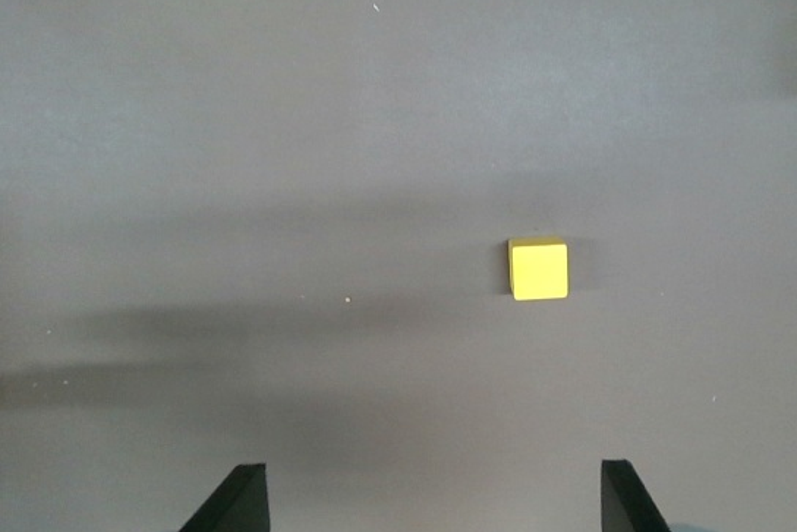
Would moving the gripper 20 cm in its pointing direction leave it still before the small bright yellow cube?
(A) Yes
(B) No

A

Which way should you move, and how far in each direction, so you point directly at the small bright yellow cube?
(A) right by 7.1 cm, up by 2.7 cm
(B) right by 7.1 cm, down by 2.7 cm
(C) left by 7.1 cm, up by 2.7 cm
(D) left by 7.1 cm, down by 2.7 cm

A

